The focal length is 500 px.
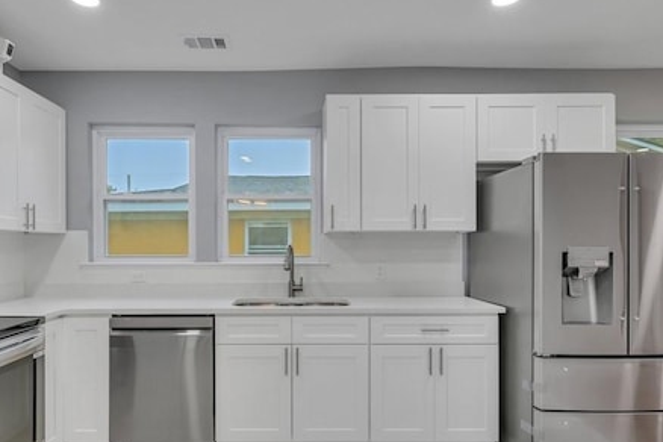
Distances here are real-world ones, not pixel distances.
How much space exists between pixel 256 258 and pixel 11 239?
1702 millimetres

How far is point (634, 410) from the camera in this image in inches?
108

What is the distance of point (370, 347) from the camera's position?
3.00m

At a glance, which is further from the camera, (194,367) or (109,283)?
(109,283)

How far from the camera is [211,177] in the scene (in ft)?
12.1

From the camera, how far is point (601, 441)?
2.72 metres

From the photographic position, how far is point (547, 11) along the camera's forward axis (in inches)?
117

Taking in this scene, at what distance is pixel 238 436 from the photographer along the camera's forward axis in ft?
9.53

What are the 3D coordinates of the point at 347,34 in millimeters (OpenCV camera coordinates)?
(86, -1132, 3158)

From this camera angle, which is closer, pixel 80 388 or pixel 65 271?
pixel 80 388

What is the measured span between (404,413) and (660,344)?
141 centimetres

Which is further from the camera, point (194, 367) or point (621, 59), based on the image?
point (621, 59)

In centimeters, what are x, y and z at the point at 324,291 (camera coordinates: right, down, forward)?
(-6, 52, 363)

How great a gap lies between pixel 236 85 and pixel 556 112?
7.22 ft

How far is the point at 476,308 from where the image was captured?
3078 mm

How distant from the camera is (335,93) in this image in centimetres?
373

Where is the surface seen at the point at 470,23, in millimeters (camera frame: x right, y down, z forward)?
(793, -1141, 3078)

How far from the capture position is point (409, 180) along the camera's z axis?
341cm

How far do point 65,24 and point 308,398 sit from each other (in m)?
2.63

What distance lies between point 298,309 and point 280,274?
68cm

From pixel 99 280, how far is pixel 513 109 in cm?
311
